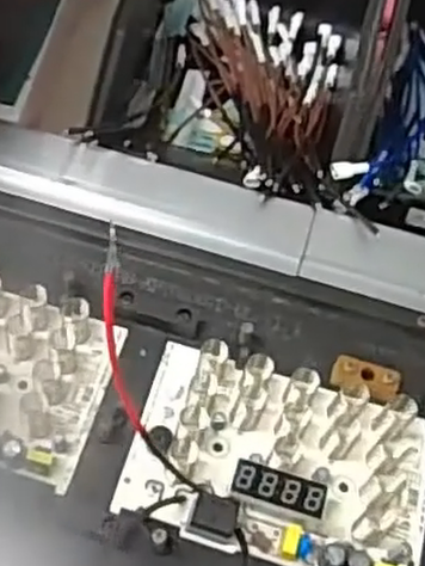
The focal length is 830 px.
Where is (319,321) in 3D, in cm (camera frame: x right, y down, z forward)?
(5.4, 2.0, 43.0)

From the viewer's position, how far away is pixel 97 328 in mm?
411

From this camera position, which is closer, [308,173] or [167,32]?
[308,173]

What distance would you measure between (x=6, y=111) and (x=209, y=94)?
0.167 meters

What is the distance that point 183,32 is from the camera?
61.7 centimetres

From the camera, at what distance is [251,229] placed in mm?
452

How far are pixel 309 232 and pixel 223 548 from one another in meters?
0.178

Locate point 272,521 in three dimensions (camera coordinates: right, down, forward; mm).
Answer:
(27, 106, 373)

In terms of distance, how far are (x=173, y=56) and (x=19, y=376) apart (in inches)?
12.10

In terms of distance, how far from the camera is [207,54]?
610 millimetres

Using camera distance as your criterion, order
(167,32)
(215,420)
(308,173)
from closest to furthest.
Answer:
1. (215,420)
2. (308,173)
3. (167,32)

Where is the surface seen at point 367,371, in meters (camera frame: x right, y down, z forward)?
(0.073, 0.043, 0.408)

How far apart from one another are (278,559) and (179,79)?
14.26 inches

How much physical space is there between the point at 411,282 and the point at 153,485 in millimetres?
177

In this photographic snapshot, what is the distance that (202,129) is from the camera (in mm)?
587

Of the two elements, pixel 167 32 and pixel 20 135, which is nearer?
pixel 20 135

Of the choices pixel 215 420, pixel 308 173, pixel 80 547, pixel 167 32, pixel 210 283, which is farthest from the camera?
pixel 167 32

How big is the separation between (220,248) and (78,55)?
0.186m

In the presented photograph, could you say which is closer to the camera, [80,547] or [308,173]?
[80,547]

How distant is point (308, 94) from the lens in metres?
0.590

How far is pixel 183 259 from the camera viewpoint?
0.441m

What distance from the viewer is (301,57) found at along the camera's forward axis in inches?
24.36

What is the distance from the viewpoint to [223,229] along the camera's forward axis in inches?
17.70
